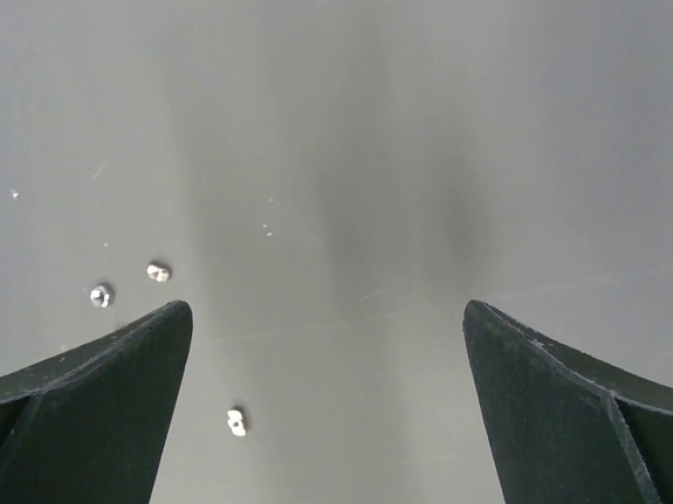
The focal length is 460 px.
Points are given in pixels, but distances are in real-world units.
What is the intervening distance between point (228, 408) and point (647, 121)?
26.6 cm

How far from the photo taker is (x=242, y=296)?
26.6 centimetres

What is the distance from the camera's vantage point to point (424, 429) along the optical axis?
9.67 inches

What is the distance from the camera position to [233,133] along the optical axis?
257mm

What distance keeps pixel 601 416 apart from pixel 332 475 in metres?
0.219

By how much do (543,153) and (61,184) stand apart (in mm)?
286

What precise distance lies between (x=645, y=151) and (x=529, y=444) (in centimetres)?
16.8

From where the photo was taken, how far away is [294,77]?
0.245 m

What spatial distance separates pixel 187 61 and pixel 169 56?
0.013 metres

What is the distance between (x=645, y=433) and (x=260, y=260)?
21.7cm

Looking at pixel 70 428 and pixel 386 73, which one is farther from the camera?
pixel 386 73

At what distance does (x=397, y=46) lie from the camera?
0.229m

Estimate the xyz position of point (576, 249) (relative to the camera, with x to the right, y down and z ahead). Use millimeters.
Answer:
(114, -1, 217)

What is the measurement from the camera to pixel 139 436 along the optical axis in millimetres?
110

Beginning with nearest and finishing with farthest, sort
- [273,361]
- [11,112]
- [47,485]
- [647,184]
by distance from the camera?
1. [47,485]
2. [647,184]
3. [273,361]
4. [11,112]

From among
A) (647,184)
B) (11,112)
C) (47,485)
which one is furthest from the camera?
(11,112)

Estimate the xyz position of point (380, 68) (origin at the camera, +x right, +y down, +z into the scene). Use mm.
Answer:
(23, -94, 232)

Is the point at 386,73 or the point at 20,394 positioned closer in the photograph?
the point at 20,394

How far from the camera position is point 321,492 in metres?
0.266

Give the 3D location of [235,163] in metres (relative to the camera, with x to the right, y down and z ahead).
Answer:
(-0.057, -0.050, 0.259)

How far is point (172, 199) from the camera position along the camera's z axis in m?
0.272

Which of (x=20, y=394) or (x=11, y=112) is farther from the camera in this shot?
(x=11, y=112)

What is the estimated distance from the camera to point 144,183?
0.276 meters
